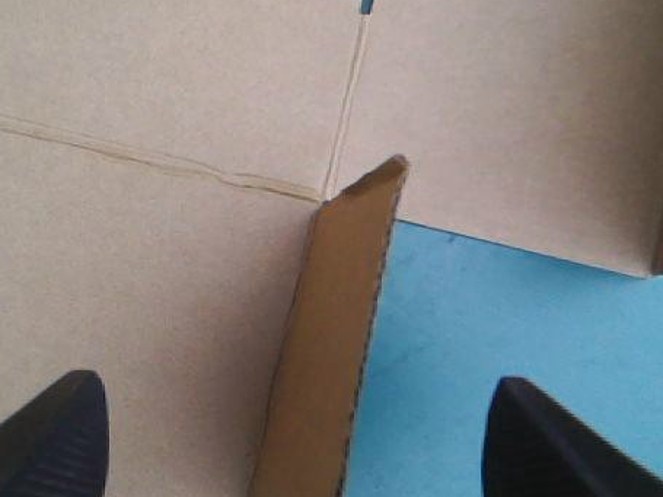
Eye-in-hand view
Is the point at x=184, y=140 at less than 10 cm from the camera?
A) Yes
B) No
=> B) No
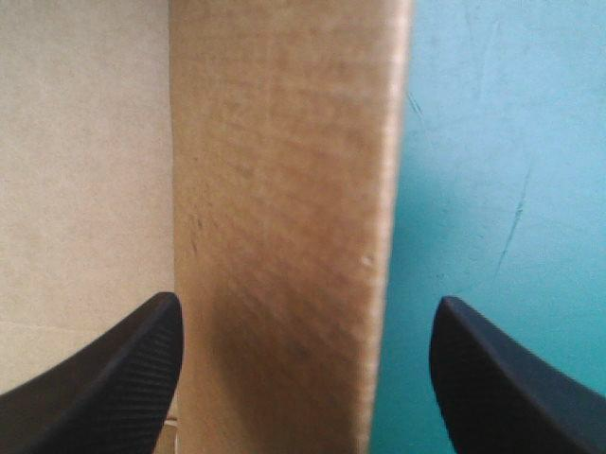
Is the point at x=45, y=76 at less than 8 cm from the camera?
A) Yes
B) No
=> B) No
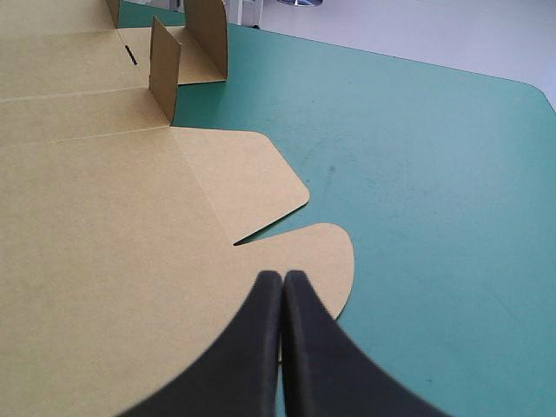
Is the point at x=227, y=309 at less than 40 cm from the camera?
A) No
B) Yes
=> B) Yes
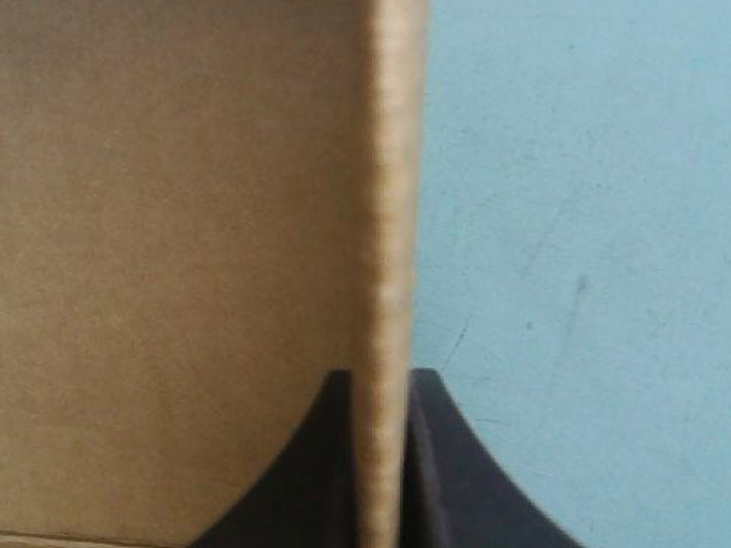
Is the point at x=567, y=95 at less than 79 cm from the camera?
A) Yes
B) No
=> A) Yes
